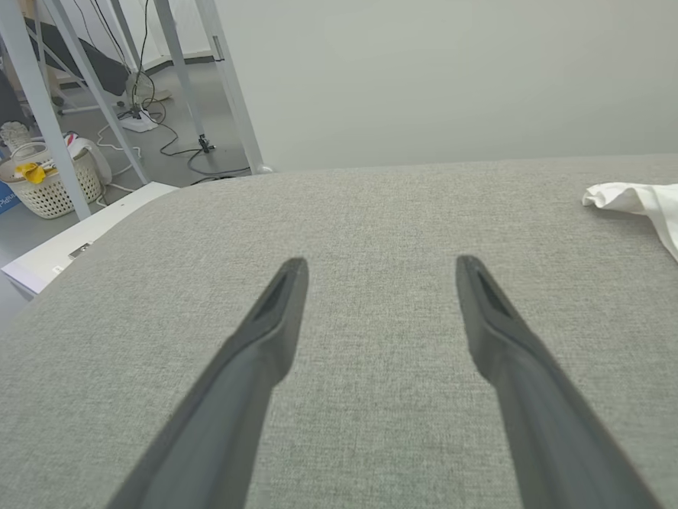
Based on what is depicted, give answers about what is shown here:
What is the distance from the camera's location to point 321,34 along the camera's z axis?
46.8 centimetres

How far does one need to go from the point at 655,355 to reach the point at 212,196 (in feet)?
1.102

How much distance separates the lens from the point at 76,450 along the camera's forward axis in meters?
0.173

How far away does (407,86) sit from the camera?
479mm

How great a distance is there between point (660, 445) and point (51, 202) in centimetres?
140.1

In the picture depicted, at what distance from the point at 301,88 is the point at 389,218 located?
34.3 centimetres

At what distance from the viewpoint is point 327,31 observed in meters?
0.464

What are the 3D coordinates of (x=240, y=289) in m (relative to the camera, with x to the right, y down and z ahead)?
(-0.060, 0.021, 0.234)

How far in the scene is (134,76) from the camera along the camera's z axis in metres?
2.089

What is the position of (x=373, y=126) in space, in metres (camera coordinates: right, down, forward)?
(0.050, -0.184, 0.527)

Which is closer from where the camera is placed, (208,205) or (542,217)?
(542,217)

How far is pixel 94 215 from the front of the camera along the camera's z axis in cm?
76.5

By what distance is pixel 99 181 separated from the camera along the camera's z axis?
122.4 centimetres

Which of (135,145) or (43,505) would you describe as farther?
(135,145)

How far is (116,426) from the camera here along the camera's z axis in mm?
178

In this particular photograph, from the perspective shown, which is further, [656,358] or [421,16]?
[421,16]

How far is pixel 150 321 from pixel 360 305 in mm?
126

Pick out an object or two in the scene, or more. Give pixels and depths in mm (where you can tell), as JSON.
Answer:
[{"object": "white basket", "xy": [51, 183]}, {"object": "pale wall", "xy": [490, 65], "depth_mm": 436}]
